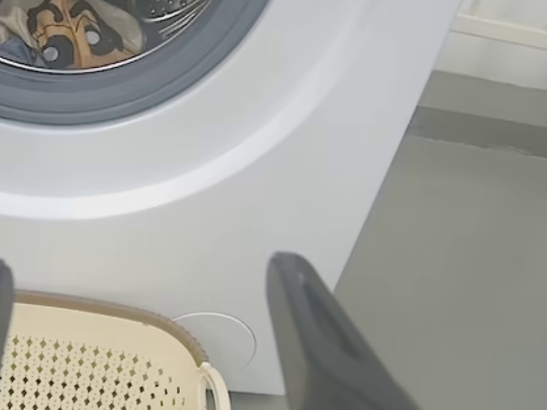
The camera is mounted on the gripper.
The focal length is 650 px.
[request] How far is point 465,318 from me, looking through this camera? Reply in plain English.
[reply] I'd say 89.3 cm.
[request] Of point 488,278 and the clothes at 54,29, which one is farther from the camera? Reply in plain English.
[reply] Point 488,278, by depth.
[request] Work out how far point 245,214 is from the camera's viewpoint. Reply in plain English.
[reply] About 51.9 cm from the camera.
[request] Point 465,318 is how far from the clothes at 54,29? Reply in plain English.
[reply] Approximately 62.9 cm.
